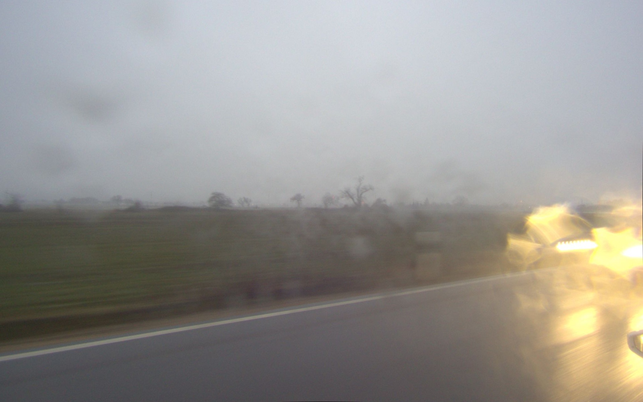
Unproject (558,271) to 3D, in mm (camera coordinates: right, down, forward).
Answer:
(5889, 1646, 8267)

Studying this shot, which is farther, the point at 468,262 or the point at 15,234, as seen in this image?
the point at 15,234

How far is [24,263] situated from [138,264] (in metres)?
4.19

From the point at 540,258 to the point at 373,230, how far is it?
22580 millimetres

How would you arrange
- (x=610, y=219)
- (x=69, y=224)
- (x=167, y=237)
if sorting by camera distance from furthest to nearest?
(x=69, y=224) → (x=167, y=237) → (x=610, y=219)

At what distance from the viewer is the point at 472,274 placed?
27.0 feet

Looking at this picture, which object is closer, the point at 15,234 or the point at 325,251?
the point at 325,251

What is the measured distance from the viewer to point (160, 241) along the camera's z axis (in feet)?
67.5

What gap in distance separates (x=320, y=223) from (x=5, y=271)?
3242 centimetres

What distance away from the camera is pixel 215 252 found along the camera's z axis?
16.3 meters

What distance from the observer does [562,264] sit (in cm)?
947

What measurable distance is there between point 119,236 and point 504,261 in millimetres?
23708

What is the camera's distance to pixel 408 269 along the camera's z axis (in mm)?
8298

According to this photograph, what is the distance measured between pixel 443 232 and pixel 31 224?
40.3 m

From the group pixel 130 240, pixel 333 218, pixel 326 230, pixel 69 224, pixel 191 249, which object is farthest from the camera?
pixel 333 218

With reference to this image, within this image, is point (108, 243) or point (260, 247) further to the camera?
point (108, 243)

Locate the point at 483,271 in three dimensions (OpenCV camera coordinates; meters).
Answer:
(4.12, 1.69, 8.52)

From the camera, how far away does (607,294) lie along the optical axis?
799 cm

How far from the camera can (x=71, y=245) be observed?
18.5 metres

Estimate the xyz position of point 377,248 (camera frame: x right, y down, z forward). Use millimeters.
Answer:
(3022, 2469, 18670)

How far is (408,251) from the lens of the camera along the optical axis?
57.0 feet

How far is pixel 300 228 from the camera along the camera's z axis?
3369cm

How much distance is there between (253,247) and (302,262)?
16.6ft
